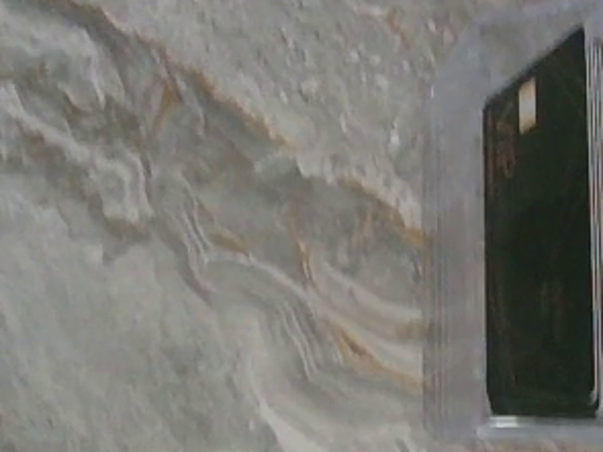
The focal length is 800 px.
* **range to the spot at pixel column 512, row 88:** 9 in
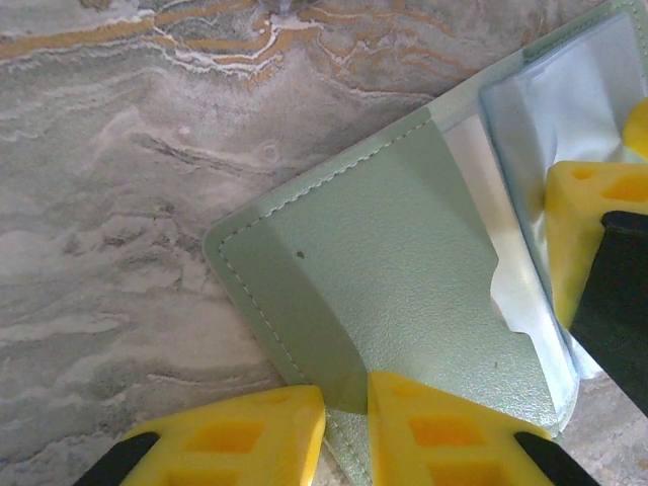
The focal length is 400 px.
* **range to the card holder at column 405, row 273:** 4 in
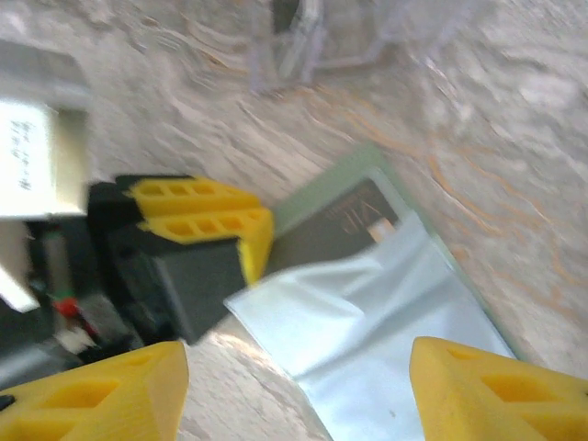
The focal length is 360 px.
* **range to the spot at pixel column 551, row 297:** 7 in
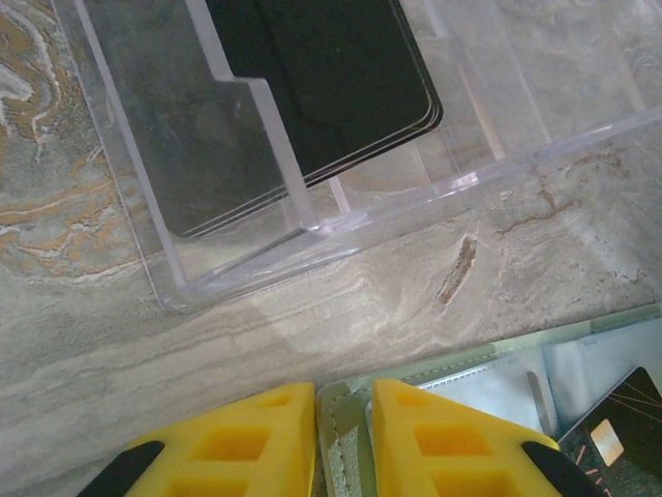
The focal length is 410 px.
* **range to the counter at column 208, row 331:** 4 in
